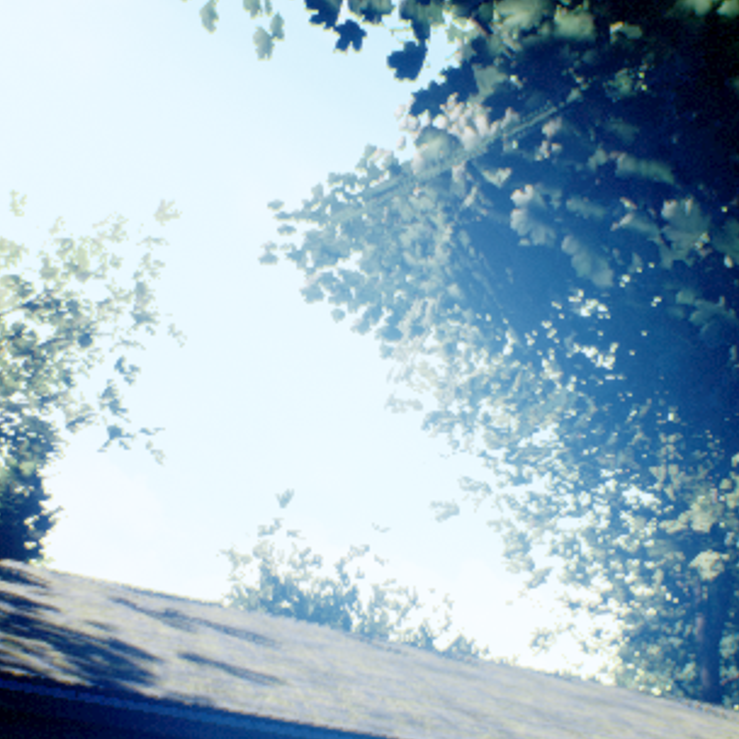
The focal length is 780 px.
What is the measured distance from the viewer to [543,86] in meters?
4.60

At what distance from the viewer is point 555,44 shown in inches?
176

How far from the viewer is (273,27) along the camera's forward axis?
32.0 feet

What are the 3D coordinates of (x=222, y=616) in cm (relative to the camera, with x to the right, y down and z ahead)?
(-222, 374, 1136)

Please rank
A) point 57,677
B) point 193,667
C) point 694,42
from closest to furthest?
point 694,42 → point 57,677 → point 193,667

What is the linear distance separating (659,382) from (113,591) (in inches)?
349

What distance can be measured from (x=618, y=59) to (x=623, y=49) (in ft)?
0.17

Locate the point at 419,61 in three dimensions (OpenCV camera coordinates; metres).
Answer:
(0.34, -2.16, 5.76)

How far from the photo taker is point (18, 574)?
10.6 meters

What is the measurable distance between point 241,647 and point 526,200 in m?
6.12

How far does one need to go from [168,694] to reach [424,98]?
501 centimetres

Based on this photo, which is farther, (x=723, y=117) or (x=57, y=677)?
(x=57, y=677)

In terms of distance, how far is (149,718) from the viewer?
698cm

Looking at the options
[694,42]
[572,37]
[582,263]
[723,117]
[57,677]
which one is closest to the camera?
[694,42]

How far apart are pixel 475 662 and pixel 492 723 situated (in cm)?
526

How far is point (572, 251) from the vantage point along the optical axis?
8746mm

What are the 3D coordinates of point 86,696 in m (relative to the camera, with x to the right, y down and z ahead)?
(-2.21, 2.56, 5.81)

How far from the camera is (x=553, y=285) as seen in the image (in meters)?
10.6

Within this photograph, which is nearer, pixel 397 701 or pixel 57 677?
pixel 57 677

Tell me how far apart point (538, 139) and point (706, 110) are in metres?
3.21

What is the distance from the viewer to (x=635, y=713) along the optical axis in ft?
37.8

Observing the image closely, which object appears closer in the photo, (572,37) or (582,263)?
(572,37)

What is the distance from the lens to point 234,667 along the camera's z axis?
776 centimetres
